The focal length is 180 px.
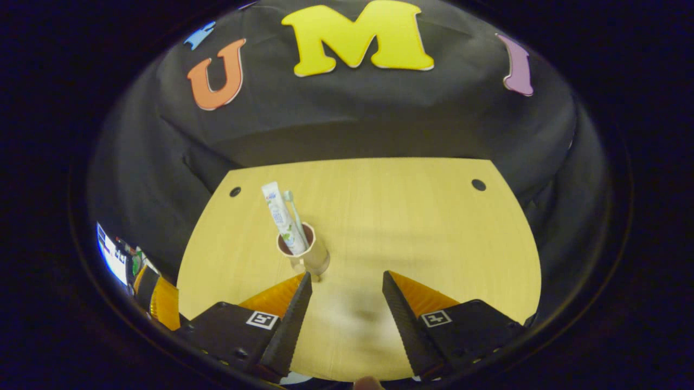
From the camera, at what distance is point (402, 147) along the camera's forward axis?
51.5 cm

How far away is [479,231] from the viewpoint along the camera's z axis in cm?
37.3

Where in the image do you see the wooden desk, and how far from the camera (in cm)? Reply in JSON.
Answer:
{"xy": [412, 216], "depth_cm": 43.3}

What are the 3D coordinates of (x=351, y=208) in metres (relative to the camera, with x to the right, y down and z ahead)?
(0.007, 0.029, 0.470)

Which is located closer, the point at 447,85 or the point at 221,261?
the point at 447,85

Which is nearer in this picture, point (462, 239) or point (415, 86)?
point (415, 86)

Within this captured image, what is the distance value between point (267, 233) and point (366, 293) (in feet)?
1.041

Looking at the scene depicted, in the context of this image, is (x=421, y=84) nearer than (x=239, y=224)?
Yes

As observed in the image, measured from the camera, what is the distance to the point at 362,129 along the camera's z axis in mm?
464

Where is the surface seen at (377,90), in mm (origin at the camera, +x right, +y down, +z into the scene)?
(73, -309, 348)

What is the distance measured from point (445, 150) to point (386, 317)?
0.575 m

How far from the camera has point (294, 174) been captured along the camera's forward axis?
58.3 cm

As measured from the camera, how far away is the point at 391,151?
0.538 metres

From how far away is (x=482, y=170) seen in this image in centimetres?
50.5

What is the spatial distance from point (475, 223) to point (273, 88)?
710 millimetres

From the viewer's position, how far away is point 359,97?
1.218ft

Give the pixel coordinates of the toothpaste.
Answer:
(279, 216)

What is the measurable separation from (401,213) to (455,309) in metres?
0.389

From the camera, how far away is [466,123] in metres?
0.377
